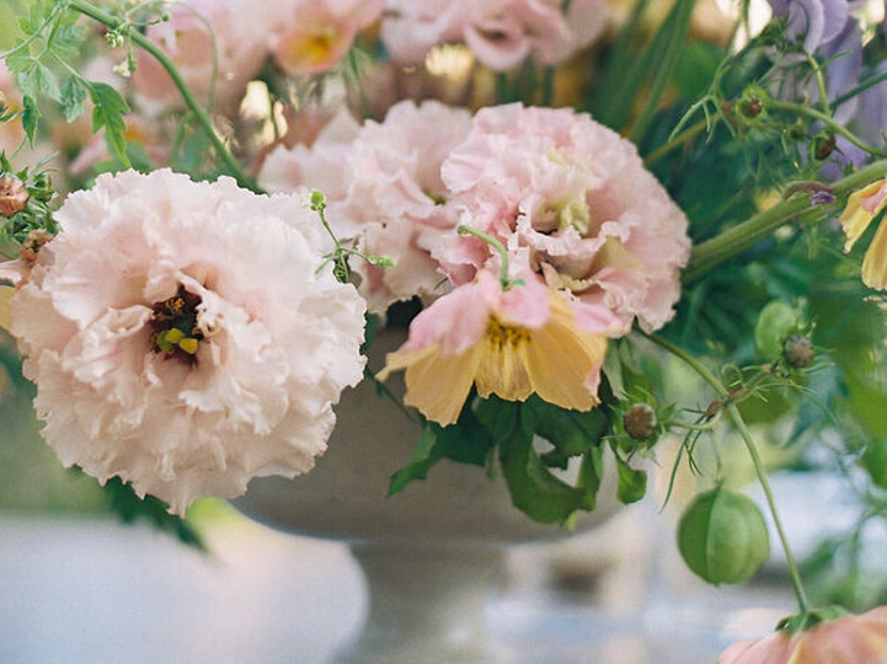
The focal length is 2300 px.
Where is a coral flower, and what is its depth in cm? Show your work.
Position in the image: (505, 345)
Edge pixels: (387, 361), (615, 330)
Apparent size = sqrt((615 - 387)^2 + (361 - 330)^2) = 230 px
Real size ≈ 5.0 cm
Distance = focal length * real size / apparent size = 2300 * 5.0 / 230 = 50.0 cm
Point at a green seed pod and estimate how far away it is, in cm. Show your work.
Position in the image: (723, 538)
Edge pixels: (710, 487), (739, 584)
Apparent size = sqrt((739 - 710)^2 + (584 - 487)^2) = 101 px
Real size ≈ 2.5 cm
Distance = focal length * real size / apparent size = 2300 * 2.5 / 101 = 56.9 cm
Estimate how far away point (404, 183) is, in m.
0.57
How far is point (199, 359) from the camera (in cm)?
49.9
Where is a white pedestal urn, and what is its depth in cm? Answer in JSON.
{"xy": [412, 573], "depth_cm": 65.3}
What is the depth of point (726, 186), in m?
0.61
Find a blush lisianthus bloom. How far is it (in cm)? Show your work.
Position in the image: (188, 334)
Edge pixels: (32, 272), (336, 397)
Apparent size = sqrt((336 - 32)^2 + (397 - 272)^2) = 329 px
Real size ≈ 7.1 cm
Distance = focal length * real size / apparent size = 2300 * 7.1 / 329 = 49.6 cm
